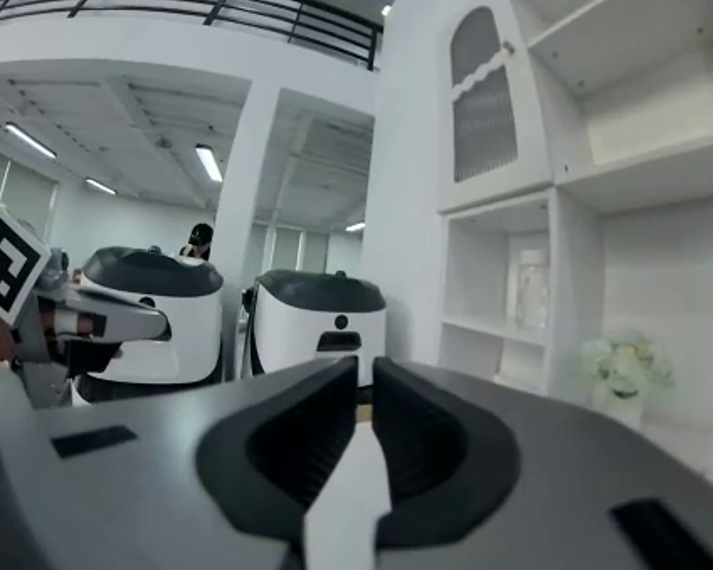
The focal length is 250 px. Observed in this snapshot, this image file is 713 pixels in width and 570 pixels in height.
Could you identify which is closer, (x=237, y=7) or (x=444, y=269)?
(x=444, y=269)

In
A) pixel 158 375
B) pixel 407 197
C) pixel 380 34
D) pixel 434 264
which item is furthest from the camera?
pixel 380 34

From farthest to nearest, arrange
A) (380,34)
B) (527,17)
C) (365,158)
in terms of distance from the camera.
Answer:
1. (365,158)
2. (380,34)
3. (527,17)

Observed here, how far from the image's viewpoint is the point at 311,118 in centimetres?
193.3

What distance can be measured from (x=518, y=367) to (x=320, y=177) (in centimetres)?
359.7

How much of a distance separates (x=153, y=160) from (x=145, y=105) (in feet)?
4.745

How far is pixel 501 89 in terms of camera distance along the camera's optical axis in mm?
383

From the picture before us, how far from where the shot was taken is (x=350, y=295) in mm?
955

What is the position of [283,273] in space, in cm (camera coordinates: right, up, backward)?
(-29.4, 4.2, -100.3)

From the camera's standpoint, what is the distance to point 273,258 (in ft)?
19.400

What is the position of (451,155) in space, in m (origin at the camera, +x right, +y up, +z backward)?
(0.236, 0.311, -0.541)

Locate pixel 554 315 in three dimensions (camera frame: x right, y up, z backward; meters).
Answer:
(0.301, -0.059, -0.336)

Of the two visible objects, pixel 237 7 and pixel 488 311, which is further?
pixel 237 7

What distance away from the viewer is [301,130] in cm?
218.3

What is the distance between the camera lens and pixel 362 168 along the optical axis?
315.2 cm

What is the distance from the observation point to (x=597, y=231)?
0.394 m

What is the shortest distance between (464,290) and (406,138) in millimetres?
1053

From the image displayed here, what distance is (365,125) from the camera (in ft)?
6.167

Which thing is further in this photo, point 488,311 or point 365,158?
point 365,158

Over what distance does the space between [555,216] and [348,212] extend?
4811 millimetres

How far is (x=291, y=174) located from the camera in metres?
3.344

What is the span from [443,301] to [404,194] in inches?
33.39

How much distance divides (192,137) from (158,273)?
3013mm
